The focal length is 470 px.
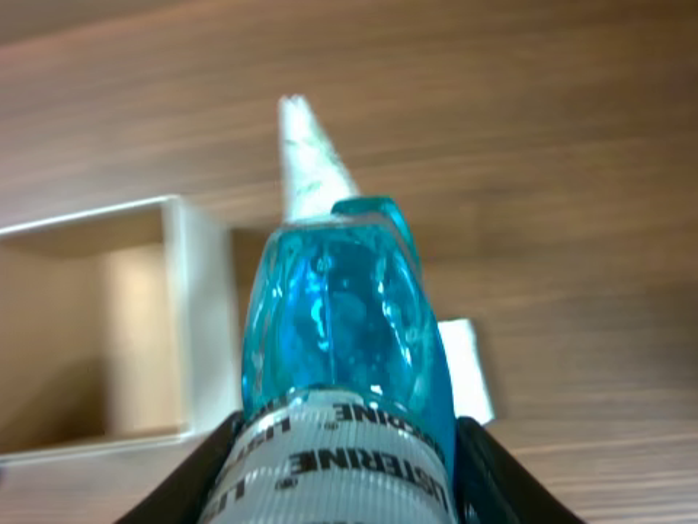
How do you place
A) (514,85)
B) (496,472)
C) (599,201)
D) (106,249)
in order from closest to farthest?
(496,472) < (599,201) < (514,85) < (106,249)

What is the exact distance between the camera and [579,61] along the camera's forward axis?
0.447 metres

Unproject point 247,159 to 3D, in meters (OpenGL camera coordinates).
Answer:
(-0.103, 0.105, -0.487)

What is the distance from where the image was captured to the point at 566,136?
43.6 centimetres

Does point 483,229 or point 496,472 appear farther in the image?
point 483,229

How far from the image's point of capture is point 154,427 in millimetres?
451

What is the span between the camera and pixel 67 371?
47.1 centimetres

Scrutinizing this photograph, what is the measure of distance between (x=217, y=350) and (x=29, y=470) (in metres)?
0.240

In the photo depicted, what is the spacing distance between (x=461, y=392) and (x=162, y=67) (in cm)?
46.3

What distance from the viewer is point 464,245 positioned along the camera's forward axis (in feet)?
1.421

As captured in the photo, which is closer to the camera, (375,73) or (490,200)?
(490,200)

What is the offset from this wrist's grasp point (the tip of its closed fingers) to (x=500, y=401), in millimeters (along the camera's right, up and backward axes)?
(129, -85, -308)

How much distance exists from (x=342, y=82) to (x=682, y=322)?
15.21 inches

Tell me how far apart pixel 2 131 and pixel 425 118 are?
481 mm

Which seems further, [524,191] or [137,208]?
[524,191]

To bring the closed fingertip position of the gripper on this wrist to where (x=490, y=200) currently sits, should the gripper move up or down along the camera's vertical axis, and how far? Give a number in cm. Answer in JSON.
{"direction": "up", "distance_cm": 9.2}

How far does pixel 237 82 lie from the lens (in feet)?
1.661

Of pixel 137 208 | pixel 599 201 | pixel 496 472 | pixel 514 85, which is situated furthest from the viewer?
pixel 514 85

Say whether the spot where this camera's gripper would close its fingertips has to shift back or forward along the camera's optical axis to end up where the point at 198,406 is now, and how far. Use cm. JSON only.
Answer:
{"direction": "forward", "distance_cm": 26.2}

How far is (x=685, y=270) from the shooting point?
397 millimetres

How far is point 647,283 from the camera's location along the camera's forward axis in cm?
40.0

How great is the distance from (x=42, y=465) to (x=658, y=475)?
555mm

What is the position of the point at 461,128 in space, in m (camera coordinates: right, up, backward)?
(0.110, 0.129, -0.454)

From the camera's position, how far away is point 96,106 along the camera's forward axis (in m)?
0.532

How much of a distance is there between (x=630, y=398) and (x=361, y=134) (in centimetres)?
33.9

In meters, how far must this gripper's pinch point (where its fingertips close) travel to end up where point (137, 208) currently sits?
0.352

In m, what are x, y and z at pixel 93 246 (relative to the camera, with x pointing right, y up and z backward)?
(-0.250, 0.015, -0.467)
